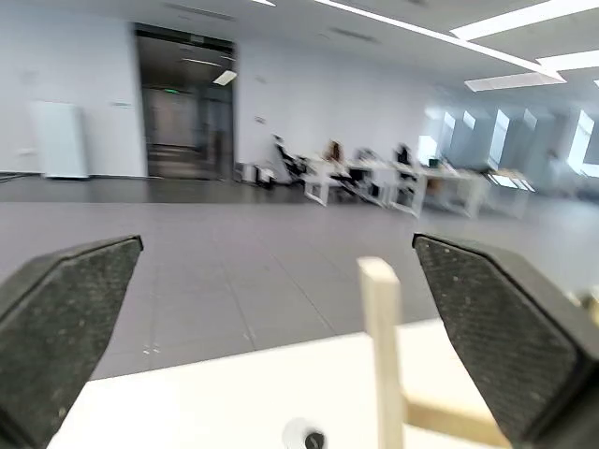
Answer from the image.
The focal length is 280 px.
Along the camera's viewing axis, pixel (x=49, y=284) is 63 millimetres out.
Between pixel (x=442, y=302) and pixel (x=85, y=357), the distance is 99 millimetres.
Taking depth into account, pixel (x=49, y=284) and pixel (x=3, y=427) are 30 millimetres apart.
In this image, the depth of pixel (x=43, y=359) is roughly 63 millimetres.
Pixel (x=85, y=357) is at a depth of 75 millimetres.
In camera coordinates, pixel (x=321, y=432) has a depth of 337 millimetres.
